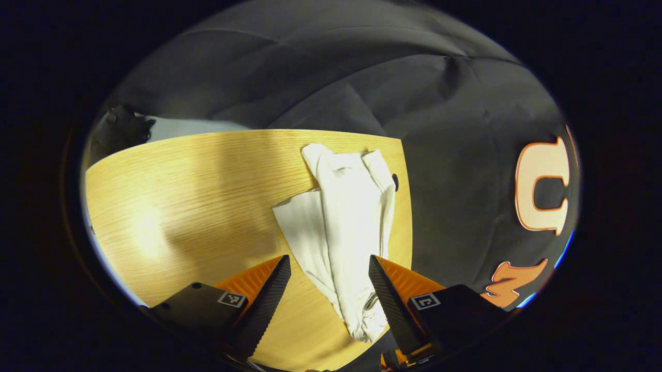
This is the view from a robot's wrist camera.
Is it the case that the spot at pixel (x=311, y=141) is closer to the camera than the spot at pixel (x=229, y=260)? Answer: no
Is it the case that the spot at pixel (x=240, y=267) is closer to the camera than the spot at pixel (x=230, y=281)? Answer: no
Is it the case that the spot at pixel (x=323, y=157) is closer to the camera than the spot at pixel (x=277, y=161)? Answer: no
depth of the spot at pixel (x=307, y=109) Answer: 0.479 metres
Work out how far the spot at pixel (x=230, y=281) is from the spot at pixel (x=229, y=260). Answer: 0.060 metres
